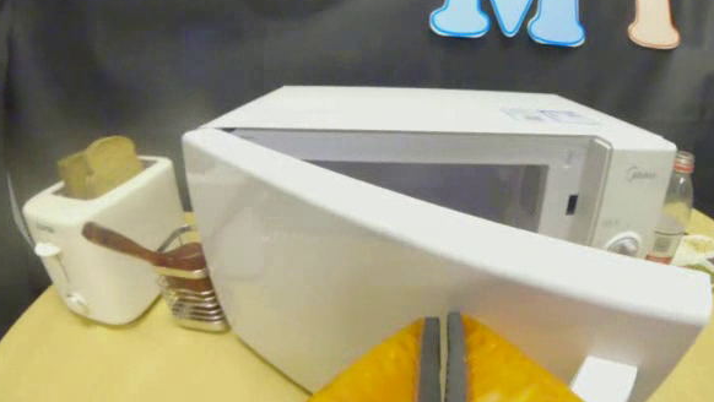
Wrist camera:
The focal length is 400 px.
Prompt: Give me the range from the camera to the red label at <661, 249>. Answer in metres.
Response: Around 0.379 m

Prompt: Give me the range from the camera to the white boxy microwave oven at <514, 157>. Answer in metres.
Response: Around 0.315 m

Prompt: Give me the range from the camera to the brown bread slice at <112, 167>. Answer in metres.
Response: Around 0.464 m

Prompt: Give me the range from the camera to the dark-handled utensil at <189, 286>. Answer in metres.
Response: Around 0.416 m

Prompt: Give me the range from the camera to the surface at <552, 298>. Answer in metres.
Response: Around 0.123 m

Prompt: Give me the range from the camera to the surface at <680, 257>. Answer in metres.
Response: Around 0.476 m

